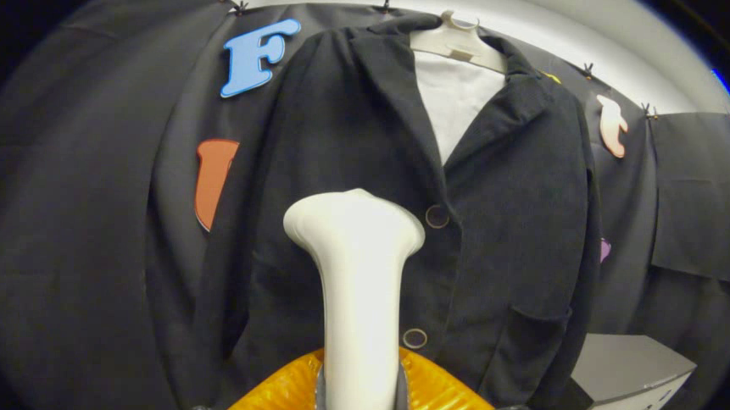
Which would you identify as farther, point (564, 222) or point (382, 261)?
point (564, 222)

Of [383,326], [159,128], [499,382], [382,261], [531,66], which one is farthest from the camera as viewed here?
[159,128]

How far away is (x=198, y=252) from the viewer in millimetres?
645

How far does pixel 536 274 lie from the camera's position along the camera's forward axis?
0.22 m

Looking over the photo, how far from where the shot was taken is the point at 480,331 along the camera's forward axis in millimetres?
212

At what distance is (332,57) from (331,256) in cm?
26.9

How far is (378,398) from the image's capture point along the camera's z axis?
0.08 meters

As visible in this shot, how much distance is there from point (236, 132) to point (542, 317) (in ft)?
2.55

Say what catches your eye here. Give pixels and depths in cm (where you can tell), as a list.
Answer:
- grey box [621,392]
- pale hanger [458,41]
- dark jacket [510,210]: 23.4 cm
- black cloth wall [70,269]
- white shirt [454,103]: 26.3 cm
- cream garment steamer [359,304]: 11.4 cm

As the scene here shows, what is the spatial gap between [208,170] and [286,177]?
0.54m

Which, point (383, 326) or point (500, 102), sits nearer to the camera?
point (383, 326)

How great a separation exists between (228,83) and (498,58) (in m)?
0.70

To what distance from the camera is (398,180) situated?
238mm

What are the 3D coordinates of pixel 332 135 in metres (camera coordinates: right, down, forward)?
(-0.030, -0.075, 0.248)

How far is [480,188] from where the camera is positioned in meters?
0.24

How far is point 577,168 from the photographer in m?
0.25

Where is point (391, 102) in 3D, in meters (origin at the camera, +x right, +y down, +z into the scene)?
(0.024, -0.111, 0.237)

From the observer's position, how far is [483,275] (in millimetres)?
223
